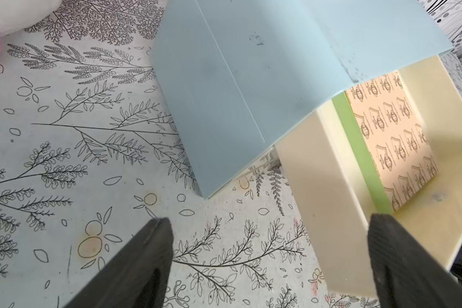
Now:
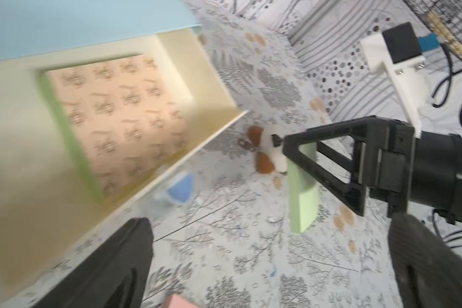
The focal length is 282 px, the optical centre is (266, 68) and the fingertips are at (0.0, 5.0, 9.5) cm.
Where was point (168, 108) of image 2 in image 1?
[417, 130]
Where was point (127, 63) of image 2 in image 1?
[384, 80]
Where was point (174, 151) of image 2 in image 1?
[429, 176]
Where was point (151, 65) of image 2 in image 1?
[399, 84]
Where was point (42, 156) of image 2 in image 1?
[348, 163]
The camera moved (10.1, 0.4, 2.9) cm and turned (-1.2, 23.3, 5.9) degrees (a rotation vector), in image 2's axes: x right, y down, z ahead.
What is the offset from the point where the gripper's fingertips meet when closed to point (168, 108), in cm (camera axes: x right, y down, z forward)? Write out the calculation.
Same point in image 1: (417, 130)
Lens distortion: small
With the camera's turn undone = (417, 130) rotated by (1.2, -23.3, -5.9) degrees = (294, 108)
Parallax in x = 294 - 168 = 126 px
Pixels from centre = 294 - 266 = 28 px
Depth = (focal length · move right - pixels from centre · move ahead) / parallax = (282 · 10.1 - 28 · 2.9) / 126 = (2848.2 - 81.2) / 126 = 2767 / 126 = 22.0 cm
Right of the camera = (x - centre x) · depth / focal length = (168 - 266) · 22.0 / 282 = -7.6 cm
Down from the camera = (y - centre y) · depth / focal length = (108 - 68) · 22.0 / 282 = 3.1 cm
Offset = (right, down, depth) - fingertips = (-7.6, 3.1, 22.0) - (0.0, 5.0, 9.5) = (-7.6, -1.9, 12.5) cm
Is that point where the fingertips would close? no
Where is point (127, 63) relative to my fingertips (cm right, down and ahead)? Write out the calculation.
Same point in image 1: (384, 80)
Lens distortion: small
With the camera's turn undone = (384, 80) rotated by (1.2, -23.3, -5.9) degrees = (263, 68)
Parallax in x = 263 - 127 = 136 px
Pixels from centre = 263 - 266 = -3 px
Depth = (focal length · move right - pixels from centre · move ahead) / parallax = (282 · 10.1 - (-3) · 2.9) / 136 = (2848.2 - (-8.7)) / 136 = 2856.9 / 136 = 21.0 cm
Right of the camera = (x - centre x) · depth / focal length = (127 - 266) · 21.0 / 282 = -10.4 cm
Down from the camera = (y - centre y) · depth / focal length = (63 - 68) · 21.0 / 282 = -0.4 cm
Offset = (right, down, depth) - fingertips = (-10.4, -0.4, 21.0) - (0.0, 5.0, 9.5) = (-10.4, -5.4, 11.5) cm
Is that point where the fingertips would close? no
